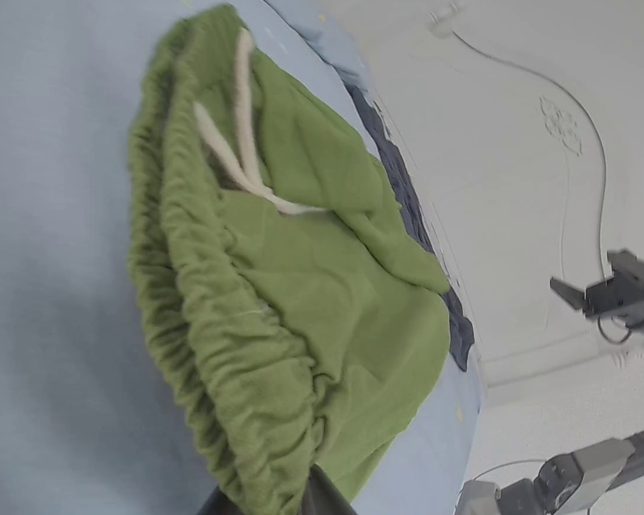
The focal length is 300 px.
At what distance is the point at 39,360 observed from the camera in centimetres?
5.6

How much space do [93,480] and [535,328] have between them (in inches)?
39.97

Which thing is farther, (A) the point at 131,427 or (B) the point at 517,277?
(B) the point at 517,277

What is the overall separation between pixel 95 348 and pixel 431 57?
4.678 feet

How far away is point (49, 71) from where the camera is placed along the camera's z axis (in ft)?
0.282

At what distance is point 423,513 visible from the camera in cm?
22.2

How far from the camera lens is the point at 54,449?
4.9 cm

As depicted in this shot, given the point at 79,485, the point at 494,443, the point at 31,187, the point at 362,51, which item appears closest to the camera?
the point at 79,485

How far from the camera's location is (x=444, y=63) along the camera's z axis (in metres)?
1.078

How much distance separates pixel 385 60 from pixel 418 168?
55.7 centimetres

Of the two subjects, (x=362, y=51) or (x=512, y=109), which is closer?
(x=512, y=109)

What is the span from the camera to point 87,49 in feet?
0.352

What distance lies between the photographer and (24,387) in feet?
0.164

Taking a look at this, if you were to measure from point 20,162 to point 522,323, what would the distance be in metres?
1.034

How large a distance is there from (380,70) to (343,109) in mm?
851

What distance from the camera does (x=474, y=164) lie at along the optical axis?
968mm

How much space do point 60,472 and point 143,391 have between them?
3.6cm

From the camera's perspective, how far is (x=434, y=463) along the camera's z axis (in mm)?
286

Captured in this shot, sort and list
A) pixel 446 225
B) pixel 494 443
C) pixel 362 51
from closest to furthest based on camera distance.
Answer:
pixel 494 443, pixel 446 225, pixel 362 51

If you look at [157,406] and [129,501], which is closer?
[129,501]

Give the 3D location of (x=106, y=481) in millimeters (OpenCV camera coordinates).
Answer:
(-58, 61, 56)

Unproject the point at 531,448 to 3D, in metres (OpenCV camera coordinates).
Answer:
(0.588, 0.482, 0.647)

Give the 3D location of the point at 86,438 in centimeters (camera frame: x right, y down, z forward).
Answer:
(-6.3, 4.8, 5.8)
